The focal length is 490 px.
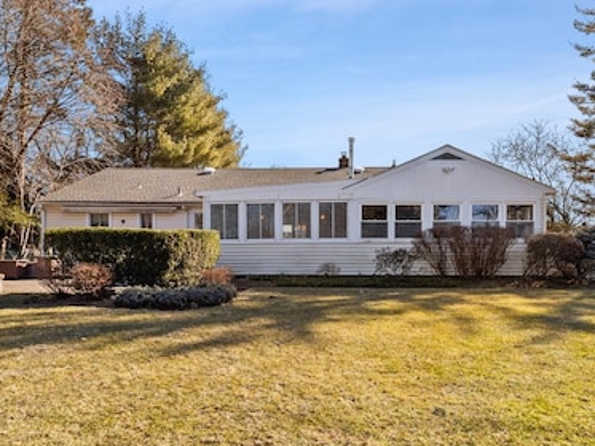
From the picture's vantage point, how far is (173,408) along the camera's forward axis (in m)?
4.09

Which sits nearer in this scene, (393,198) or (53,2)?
(393,198)

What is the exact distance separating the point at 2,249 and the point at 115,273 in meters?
16.2

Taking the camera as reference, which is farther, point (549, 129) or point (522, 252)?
point (549, 129)

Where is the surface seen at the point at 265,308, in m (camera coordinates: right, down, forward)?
(-0.59, 1.65, 9.39)

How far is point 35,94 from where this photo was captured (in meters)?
23.5

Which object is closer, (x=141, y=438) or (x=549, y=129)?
(x=141, y=438)

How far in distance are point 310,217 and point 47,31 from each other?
48.7ft

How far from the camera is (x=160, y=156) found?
29.8 m

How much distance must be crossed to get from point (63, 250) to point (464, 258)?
10322mm

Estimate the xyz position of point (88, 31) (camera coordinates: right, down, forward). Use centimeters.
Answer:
(-1114, -1023, 2850)

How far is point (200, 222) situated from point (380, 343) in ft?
45.7

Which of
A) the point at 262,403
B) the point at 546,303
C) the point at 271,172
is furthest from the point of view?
the point at 271,172

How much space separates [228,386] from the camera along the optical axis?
4665mm

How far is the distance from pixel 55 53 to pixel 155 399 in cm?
2334

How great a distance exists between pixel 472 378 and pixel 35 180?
24.9 metres

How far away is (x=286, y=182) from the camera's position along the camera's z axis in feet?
67.2

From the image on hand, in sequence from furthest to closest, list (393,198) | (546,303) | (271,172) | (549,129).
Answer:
(549,129) → (271,172) → (393,198) → (546,303)

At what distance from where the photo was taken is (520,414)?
12.3 ft

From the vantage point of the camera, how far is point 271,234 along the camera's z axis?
17.4 meters

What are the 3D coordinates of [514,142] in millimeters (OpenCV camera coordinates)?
(12844, -4699, 28828)

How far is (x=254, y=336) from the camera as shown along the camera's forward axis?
6824 mm

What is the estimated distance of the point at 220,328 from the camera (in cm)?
733
